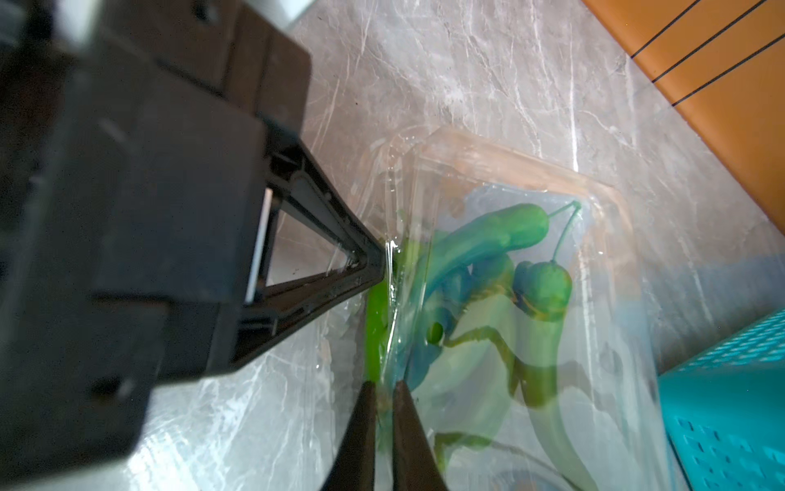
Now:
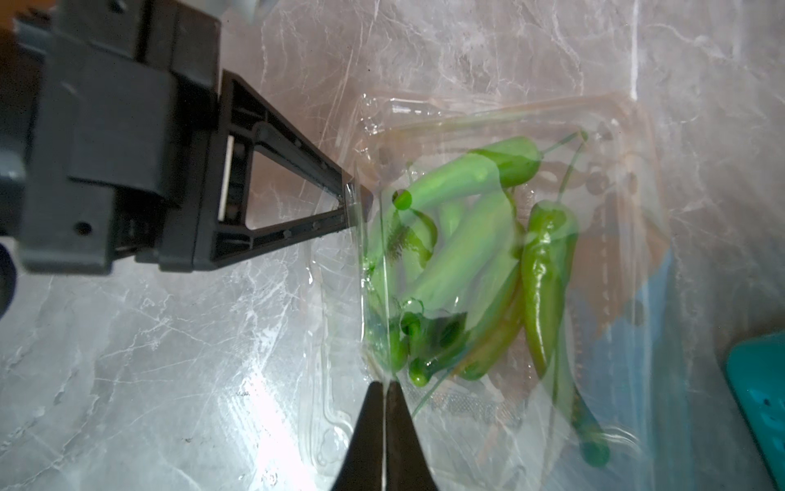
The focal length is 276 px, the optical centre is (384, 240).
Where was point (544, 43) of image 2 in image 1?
[510, 110]
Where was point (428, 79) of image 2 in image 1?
[415, 123]
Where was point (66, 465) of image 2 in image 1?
out of view
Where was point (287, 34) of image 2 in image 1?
hidden
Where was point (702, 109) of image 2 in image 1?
[619, 183]
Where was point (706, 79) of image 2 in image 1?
[619, 160]
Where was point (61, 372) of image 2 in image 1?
out of view
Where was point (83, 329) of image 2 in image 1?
out of view
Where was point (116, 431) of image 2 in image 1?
out of view
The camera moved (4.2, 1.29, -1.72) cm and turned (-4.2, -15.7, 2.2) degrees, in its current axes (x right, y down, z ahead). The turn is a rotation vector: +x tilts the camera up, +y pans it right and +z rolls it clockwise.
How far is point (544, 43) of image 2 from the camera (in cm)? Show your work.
Same point in image 1: (510, 110)
Lens distortion: small, but non-square pixels can throw off triangulation
Estimated depth ≈ 20.9 cm
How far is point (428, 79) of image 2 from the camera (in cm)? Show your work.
Same point in image 1: (415, 123)
Lens distortion: small, but non-square pixels can throw off triangulation
Estimated depth ≈ 20.7 cm
